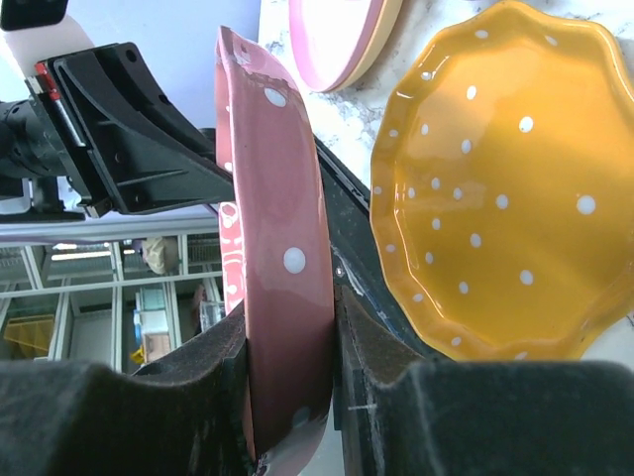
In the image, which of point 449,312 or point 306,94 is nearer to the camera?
point 449,312

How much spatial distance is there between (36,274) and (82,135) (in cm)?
280.5

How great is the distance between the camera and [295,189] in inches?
4.16

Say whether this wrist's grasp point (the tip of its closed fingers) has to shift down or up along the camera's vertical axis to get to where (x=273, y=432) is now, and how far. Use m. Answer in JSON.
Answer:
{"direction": "down", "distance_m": 0.032}

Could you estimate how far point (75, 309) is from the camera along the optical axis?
2.754 m

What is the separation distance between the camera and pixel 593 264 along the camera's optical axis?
0.168 m

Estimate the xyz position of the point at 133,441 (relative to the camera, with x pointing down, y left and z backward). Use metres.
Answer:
(0.023, 0.021, -0.044)

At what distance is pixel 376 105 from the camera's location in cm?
33.3

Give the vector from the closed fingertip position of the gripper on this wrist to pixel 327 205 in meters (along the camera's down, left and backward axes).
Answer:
(-0.059, -0.014, -0.292)

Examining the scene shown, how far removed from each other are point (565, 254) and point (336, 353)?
134 mm

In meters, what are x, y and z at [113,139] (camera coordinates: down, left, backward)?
(-0.062, 0.125, -0.234)

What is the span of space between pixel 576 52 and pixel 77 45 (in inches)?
10.51

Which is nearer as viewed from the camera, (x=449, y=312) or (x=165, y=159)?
(x=165, y=159)

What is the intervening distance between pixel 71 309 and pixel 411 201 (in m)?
3.103

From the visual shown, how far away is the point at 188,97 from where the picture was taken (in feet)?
2.321

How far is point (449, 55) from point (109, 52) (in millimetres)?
204

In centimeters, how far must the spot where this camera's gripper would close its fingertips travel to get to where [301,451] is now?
5.6

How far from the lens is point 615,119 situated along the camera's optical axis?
0.507 ft

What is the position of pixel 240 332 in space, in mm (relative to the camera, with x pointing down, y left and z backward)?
(23, 20, -96)

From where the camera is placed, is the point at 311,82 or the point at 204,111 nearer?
the point at 311,82

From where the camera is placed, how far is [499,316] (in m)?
0.218

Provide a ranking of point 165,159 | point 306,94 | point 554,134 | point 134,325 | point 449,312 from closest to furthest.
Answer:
point 554,134 → point 165,159 → point 449,312 → point 306,94 → point 134,325

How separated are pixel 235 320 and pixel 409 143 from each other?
0.709ft

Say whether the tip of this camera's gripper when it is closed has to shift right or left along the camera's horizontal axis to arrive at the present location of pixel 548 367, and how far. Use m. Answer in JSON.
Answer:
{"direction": "right", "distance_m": 0.025}

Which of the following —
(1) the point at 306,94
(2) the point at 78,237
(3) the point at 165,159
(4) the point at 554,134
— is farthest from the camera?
(2) the point at 78,237

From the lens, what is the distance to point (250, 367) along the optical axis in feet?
0.300

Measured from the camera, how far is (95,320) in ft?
9.170
